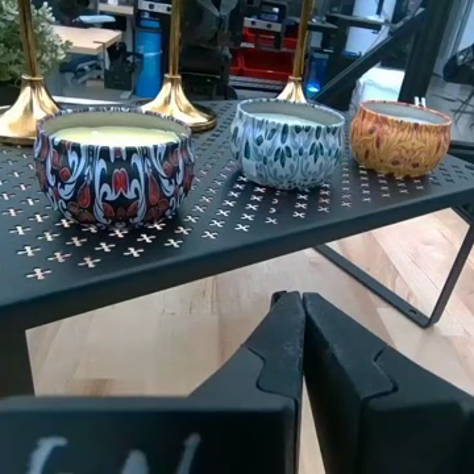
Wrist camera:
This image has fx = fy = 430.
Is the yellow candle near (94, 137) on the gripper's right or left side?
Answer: left
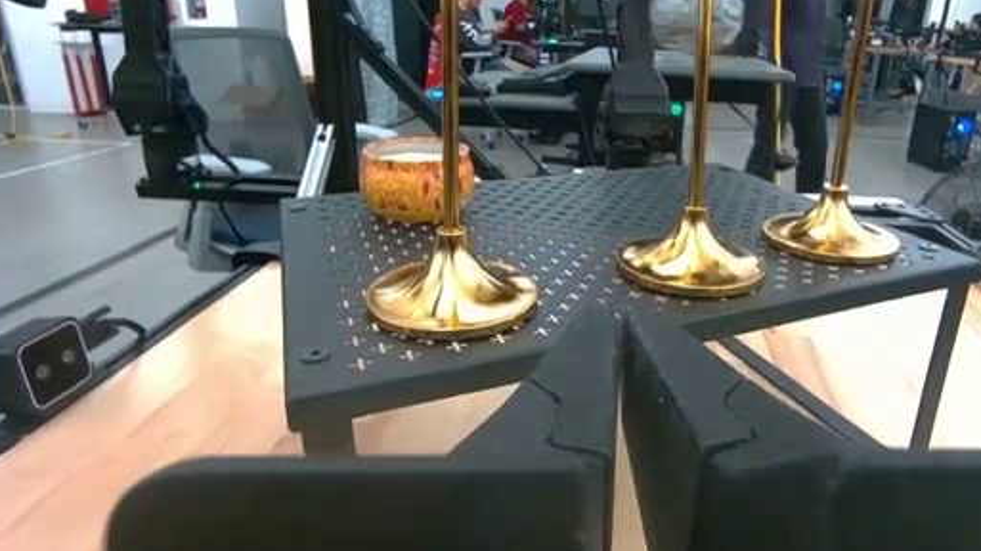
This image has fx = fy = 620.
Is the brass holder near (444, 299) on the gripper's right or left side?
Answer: left
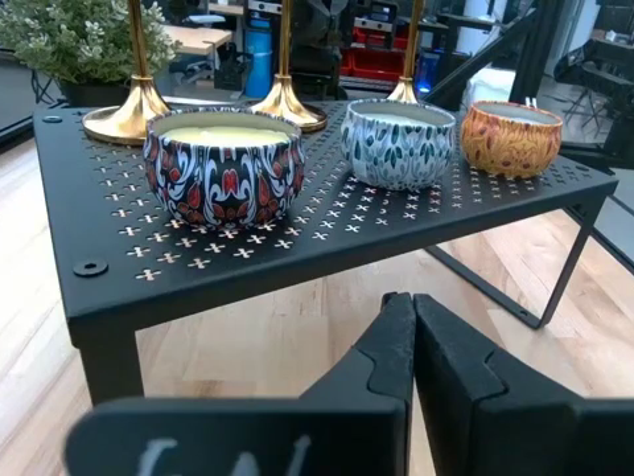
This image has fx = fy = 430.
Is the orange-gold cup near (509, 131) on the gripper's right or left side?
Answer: right
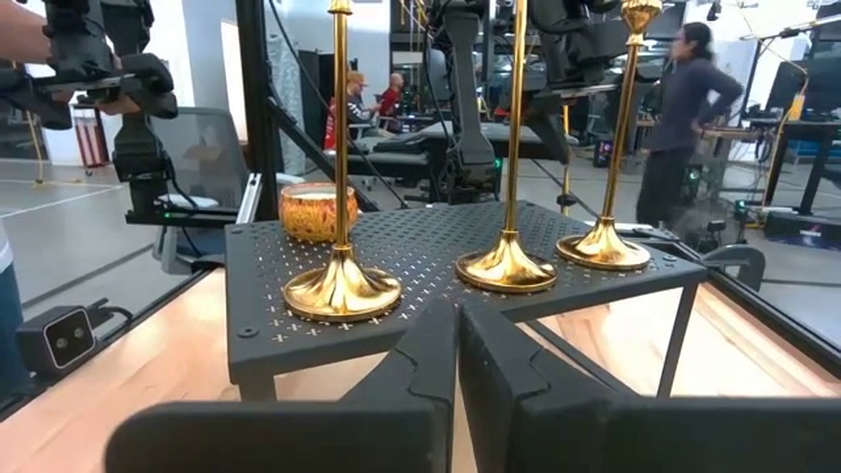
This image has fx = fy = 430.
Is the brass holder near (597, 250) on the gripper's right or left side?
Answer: right
